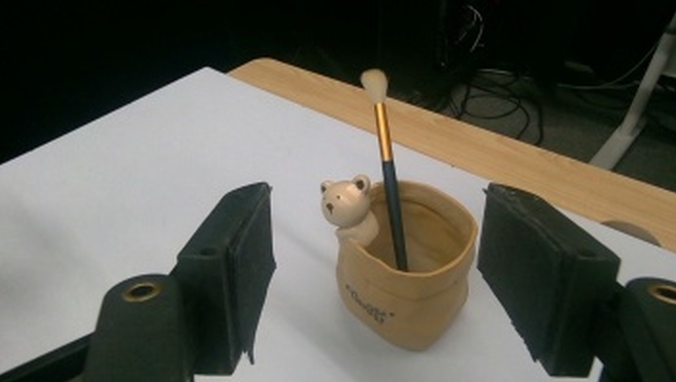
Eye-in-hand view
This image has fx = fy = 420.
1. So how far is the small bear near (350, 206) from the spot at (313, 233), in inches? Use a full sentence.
The real-world distance between the small bear near (350, 206) and the spot at (313, 233) is approximately 5.0in.
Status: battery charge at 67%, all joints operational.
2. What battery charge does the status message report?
67%
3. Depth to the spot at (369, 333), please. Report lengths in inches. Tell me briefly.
Measured from the camera, the spot at (369, 333) is 10.6in away.
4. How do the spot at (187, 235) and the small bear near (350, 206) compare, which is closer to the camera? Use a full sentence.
From the camera's viewpoint, the closer of the spot at (187, 235) and the small bear near (350, 206) is the small bear near (350, 206).
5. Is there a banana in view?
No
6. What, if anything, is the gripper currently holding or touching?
Nothing
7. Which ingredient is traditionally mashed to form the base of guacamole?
Avocado
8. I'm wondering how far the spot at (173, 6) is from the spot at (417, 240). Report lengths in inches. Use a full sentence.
From the spot at (417, 240) to the spot at (173, 6) it is 45.9in.
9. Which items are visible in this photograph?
Bear-decorated pot, brush, table, white sheet, cables, gripper
